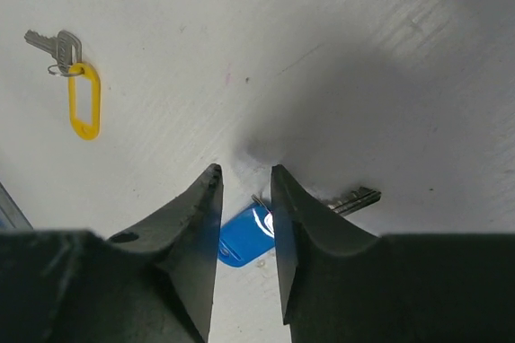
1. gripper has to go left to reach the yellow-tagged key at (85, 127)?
Yes
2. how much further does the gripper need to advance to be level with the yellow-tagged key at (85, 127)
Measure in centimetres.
Roughly 5.5 centimetres
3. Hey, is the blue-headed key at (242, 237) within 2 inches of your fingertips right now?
Yes
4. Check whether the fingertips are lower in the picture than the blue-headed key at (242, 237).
No
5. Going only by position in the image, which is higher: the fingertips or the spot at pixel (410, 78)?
The spot at pixel (410, 78)
